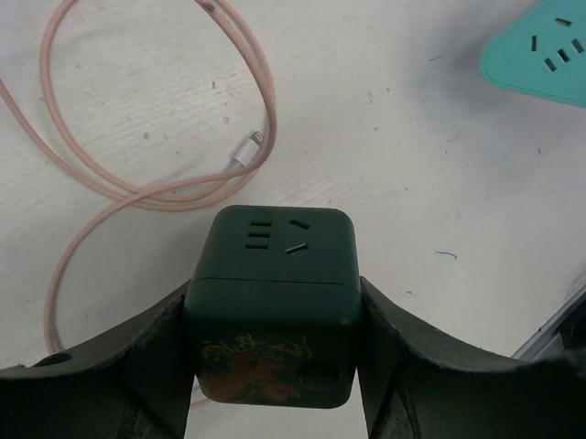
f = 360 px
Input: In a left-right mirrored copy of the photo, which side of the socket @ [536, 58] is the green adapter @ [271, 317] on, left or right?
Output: right
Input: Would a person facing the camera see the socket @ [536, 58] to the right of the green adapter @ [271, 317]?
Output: no
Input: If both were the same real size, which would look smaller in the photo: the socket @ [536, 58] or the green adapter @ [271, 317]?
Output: the socket
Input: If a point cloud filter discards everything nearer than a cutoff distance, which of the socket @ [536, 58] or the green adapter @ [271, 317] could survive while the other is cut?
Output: the socket
